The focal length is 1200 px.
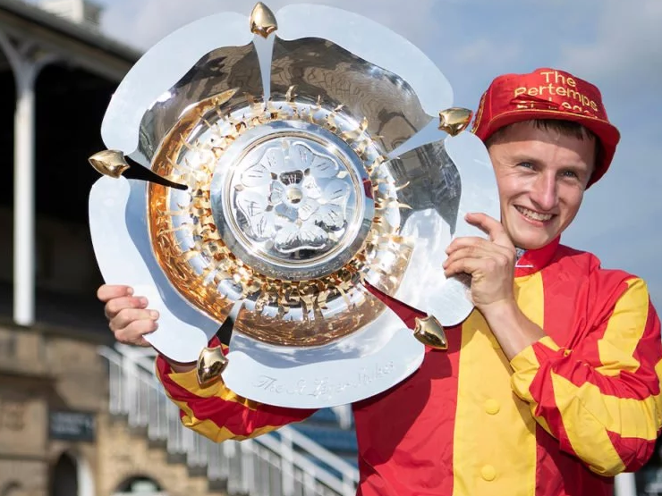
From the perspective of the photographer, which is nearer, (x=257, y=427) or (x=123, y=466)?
(x=257, y=427)

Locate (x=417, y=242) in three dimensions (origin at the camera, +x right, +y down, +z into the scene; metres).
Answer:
(0.18, -0.01, 2.49)

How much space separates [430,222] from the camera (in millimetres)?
2484

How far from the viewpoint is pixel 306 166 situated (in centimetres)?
247

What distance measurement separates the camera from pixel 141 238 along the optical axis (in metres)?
2.41

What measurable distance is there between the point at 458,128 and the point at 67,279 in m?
23.0

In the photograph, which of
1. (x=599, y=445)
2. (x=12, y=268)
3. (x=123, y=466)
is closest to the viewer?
(x=599, y=445)

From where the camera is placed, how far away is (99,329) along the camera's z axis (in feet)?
70.4

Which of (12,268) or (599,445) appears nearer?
(599,445)

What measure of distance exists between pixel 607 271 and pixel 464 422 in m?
0.45

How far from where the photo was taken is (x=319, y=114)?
8.34 ft

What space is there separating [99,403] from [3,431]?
5.15 feet

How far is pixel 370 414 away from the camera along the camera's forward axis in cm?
252

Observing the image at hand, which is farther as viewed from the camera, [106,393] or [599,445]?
[106,393]

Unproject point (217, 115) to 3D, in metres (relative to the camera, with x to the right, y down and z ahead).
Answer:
(-0.24, -0.28, 2.56)

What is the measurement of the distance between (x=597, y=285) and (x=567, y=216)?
6.3 inches

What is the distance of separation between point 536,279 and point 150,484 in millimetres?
12754

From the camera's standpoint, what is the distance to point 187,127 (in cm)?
255

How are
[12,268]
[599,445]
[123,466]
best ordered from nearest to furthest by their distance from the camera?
[599,445]
[123,466]
[12,268]

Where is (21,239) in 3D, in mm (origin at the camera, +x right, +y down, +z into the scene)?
(-3729, -97, 14372)

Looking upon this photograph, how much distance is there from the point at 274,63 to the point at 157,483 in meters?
12.5

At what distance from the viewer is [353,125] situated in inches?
101

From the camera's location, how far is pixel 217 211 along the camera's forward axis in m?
2.47
